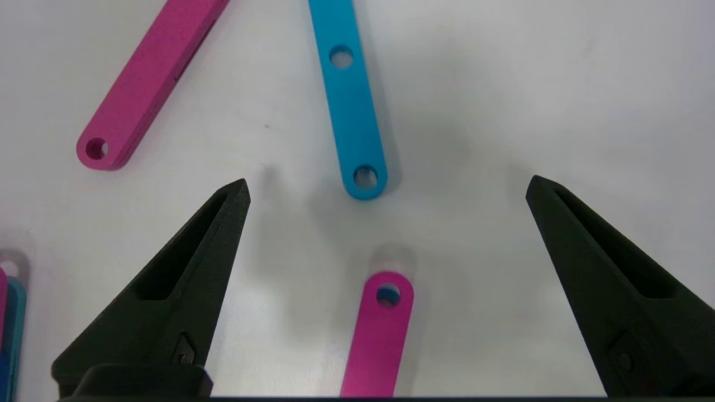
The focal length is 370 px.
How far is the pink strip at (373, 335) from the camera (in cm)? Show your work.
Physical size ~ 1.9 cm
Opposite edges: (355, 331), (404, 342)
Apparent size = sqrt((404 - 355)**2 + (342 - 331)**2) = 50 px
Distance from the camera = focal length * physical size / apparent size = 370 * 1.9 / 50 = 14.1 cm
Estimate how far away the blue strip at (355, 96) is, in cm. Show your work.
Physical size ~ 1.8 cm
Opposite edges: (328, 102), (371, 93)
Apparent size = sqrt((371 - 328)**2 + (102 - 93)**2) = 44 px
Distance from the camera = focal length * physical size / apparent size = 370 * 1.8 / 44 = 15.1 cm
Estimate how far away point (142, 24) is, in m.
0.156
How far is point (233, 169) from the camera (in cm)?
15.2
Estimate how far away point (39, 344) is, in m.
0.149
